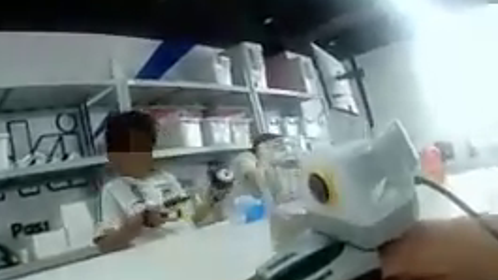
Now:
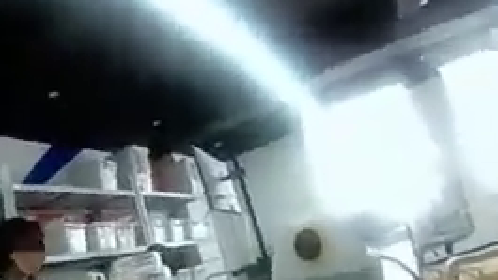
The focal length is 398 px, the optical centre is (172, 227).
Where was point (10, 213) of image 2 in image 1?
[125, 107]
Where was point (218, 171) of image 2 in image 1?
[336, 70]
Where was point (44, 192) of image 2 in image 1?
[158, 87]
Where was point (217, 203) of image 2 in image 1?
[334, 102]
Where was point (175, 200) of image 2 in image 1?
[290, 98]
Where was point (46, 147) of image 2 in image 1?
[157, 43]
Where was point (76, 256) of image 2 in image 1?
[191, 150]
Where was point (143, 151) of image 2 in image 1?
[257, 48]
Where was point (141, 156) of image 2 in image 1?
[255, 54]
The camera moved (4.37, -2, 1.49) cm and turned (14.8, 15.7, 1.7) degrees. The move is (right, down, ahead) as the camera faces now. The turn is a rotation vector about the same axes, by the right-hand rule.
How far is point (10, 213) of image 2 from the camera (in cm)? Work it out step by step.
Match in image 1: (125, 107)
Lens distortion: too large to triangulate
Depth ~ 258.0 cm
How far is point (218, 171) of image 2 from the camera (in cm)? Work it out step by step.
Match in image 1: (336, 70)
Lens distortion: too large to triangulate
Depth ~ 237.2 cm
